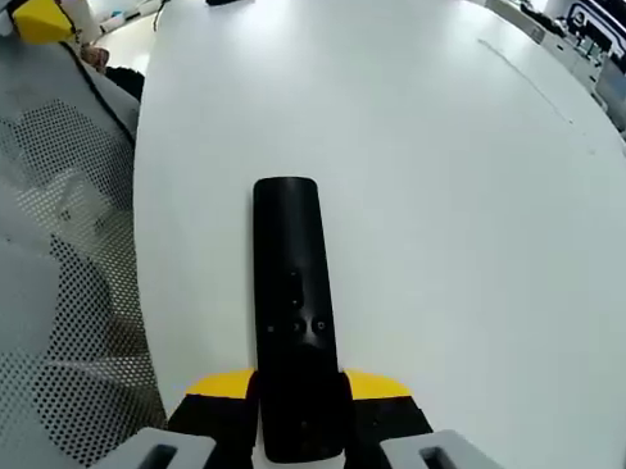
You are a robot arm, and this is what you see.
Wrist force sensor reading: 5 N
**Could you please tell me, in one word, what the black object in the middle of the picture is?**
Remote

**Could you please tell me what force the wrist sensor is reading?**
It reads 5 N.

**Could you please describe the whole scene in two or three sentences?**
A slim black remote control lies on a large white table, with the black, yellow and grey fingers of a gripper on either side of its lower end. Grey perforated or mesh material is visible along the left side, and some equipment can be seen in the background at the top right.

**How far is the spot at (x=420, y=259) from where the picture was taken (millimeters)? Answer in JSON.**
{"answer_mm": 153}

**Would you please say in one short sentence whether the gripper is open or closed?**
The gripper is partly open, with its fingers on either side of a black object.

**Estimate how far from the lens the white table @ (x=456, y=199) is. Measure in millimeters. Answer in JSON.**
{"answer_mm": 173}

